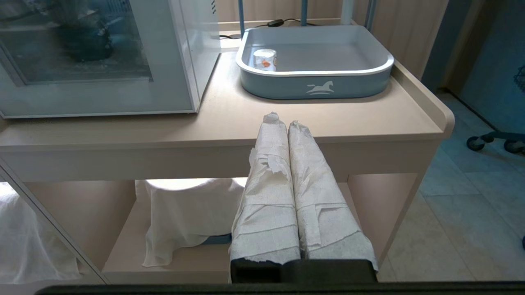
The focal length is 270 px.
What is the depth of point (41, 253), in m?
0.78
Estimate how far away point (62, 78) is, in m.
0.47
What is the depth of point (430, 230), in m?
1.28
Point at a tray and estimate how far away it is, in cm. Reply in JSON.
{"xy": [320, 85], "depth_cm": 54.0}
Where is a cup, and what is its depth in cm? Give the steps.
Pixel: (264, 58)
Endpoints: (253, 59), (276, 59)
Span in pixels = 276 − 253 = 23 px
Actual span ≈ 5.0 cm
Depth = focal length × actual span / span in pixels = 270 × 5.0 / 23 = 58.7 cm
